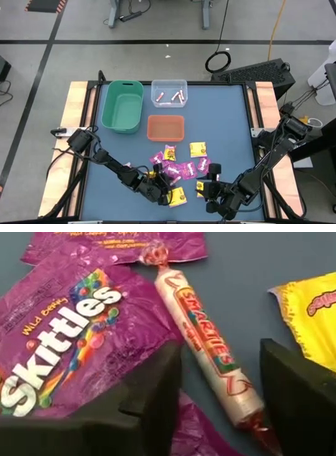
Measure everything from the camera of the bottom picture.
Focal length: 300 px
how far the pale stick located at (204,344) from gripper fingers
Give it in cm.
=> 1.0
